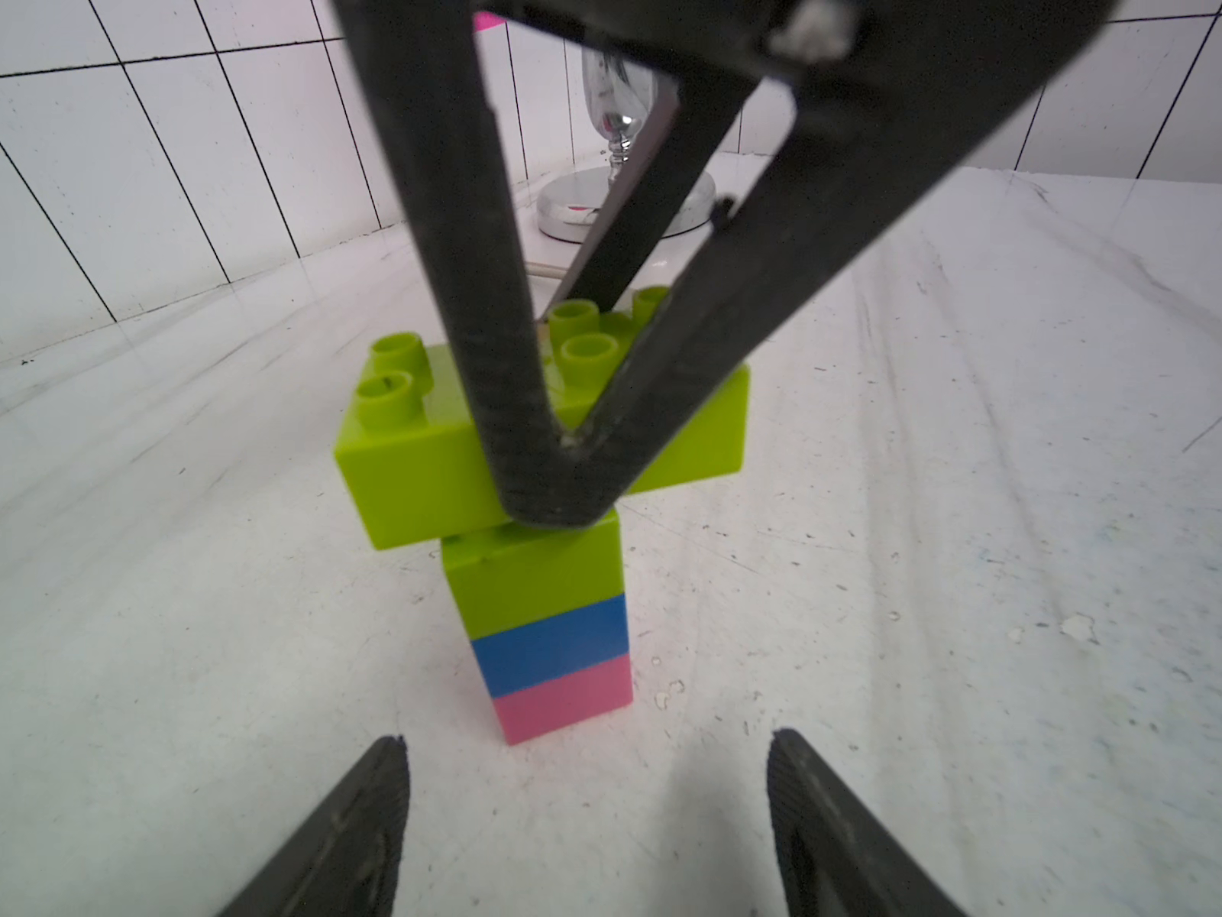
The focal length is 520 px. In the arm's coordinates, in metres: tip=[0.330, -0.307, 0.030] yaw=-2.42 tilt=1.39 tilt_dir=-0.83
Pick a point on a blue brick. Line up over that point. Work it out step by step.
Blue brick: at (550, 644)
Spot straight below the gripper: (576, 751)
Error right in the picture ≈ -0.004 m
Error up in the picture ≈ 0.014 m
Picture right, in the arm's axes = (cos(yaw), sin(yaw)) = (cos(-2.42), sin(-2.42)) = (-0.751, -0.661)
Picture up, in the arm's axes = (-sin(yaw), cos(yaw)) = (0.661, -0.751)
Move = error right × picture right + error up × picture up = -0.004 × (-0.751, -0.661) + 0.014 × (0.661, -0.751) = (0.012, -0.008) m
Goal = tip + move = (0.330, -0.307) + (0.012, -0.008) = (0.342, -0.315) m
Distance to move = √(0.012² + (-0.008)²) = 0.014 m
Lined up before the move (within 0.02 m)? 0.014 < 0.02, so yes
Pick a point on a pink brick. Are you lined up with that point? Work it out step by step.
Pink brick: at (562, 700)
Spot straight below the gripper: (576, 751)
Error right in the picture ≈ -0.004 m
Error up in the picture ≈ 0.014 m
Picture right, in the arm's axes = (cos(yaw), sin(yaw)) = (cos(-2.42), sin(-2.42)) = (-0.751, -0.661)
Picture up, in the arm's axes = (-sin(yaw), cos(yaw)) = (0.661, -0.751)
Move = error right × picture right + error up × picture up = -0.004 × (-0.751, -0.661) + 0.014 × (0.661, -0.751) = (0.012, -0.008) m
Goal = tip + move = (0.330, -0.307) + (0.012, -0.008) = (0.342, -0.315) m
Distance to move = √(0.012² + (-0.008)²) = 0.014 m
Lined up (within 0.02 m)? 0.014 < 0.02, so yes
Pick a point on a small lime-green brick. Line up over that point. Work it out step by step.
Small lime-green brick: at (531, 570)
Spot straight below the gripper: (576, 751)
Error right in the picture ≈ -0.004 m
Error up in the picture ≈ 0.013 m
Picture right, in the arm's axes = (cos(yaw), sin(yaw)) = (cos(-2.42), sin(-2.42)) = (-0.751, -0.661)
Picture up, in the arm's axes = (-sin(yaw), cos(yaw)) = (0.661, -0.751)
Move = error right × picture right + error up × picture up = -0.004 × (-0.751, -0.661) + 0.013 × (0.661, -0.751) = (0.012, -0.007) m
Goal = tip + move = (0.330, -0.307) + (0.012, -0.007) = (0.342, -0.314) m
Distance to move = √(0.012² + (-0.007)²) = 0.014 m
Lined up before the move (within 0.02 m)? 0.014 < 0.02, so yes
